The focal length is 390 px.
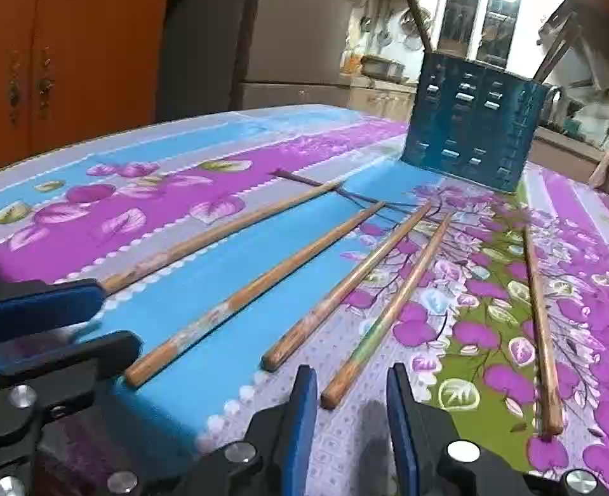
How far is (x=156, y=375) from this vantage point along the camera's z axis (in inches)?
5.00

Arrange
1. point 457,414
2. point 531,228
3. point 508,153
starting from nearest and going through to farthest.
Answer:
point 457,414 < point 531,228 < point 508,153

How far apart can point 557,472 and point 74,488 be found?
0.520 ft

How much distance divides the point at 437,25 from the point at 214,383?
12.627 ft

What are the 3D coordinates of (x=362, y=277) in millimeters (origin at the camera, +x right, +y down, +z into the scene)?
(30, 15, 198)

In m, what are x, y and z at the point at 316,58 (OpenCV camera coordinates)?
(0.025, -0.637, 1.206)

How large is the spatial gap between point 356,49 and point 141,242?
10.710 feet

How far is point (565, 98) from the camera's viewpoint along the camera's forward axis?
147.3cm

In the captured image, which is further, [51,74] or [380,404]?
[51,74]

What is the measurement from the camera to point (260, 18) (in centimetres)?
90.1

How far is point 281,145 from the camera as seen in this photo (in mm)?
449

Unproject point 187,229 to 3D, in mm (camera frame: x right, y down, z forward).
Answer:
(-71, -12, 229)

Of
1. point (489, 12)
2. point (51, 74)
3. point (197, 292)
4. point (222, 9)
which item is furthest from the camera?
point (489, 12)

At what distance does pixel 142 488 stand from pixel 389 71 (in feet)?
10.602

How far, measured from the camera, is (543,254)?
269 mm

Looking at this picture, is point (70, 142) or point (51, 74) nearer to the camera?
point (51, 74)

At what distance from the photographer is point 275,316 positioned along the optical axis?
0.165 m

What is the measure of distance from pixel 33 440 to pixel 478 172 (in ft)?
1.491

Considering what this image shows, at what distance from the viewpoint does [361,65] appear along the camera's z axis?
2.927m

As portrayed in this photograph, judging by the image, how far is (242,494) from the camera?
0.065m

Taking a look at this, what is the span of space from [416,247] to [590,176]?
1711 millimetres

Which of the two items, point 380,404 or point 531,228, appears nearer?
point 380,404

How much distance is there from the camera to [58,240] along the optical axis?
204 millimetres
